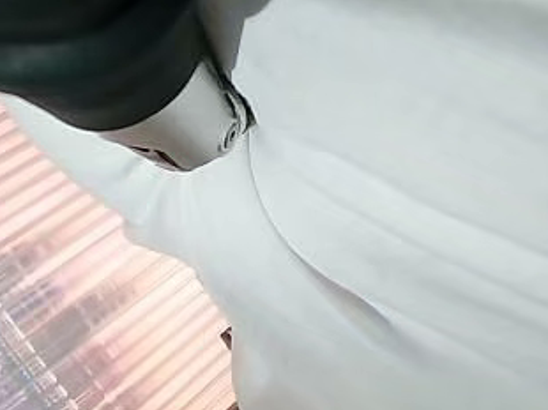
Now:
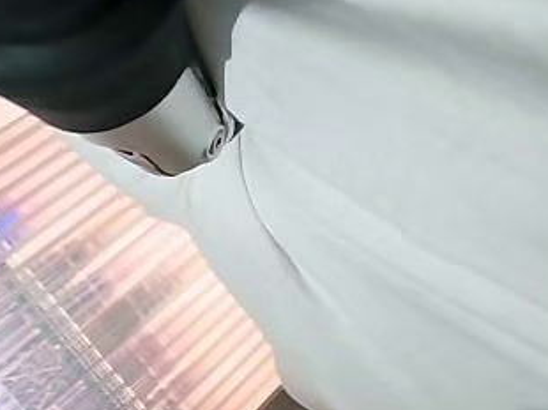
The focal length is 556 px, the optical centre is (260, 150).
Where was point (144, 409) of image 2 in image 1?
out of view
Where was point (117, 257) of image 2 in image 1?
[69, 262]
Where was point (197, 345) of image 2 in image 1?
[148, 358]
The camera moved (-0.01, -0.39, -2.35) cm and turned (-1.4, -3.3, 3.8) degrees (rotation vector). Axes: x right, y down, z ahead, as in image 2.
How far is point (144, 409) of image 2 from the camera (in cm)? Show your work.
In image 1: out of view, so can't triangulate
Depth by eye ≈ 117.5 cm
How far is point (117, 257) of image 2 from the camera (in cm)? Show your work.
In image 1: (69, 262)
Lens distortion: small
With the camera's turn undone = (69, 262) rotated by (1.4, 3.3, -3.8) degrees = (112, 257)
Parallax in x = 112 − 117 = -5 px, too small to triangulate
Depth by eye ≈ 117.6 cm
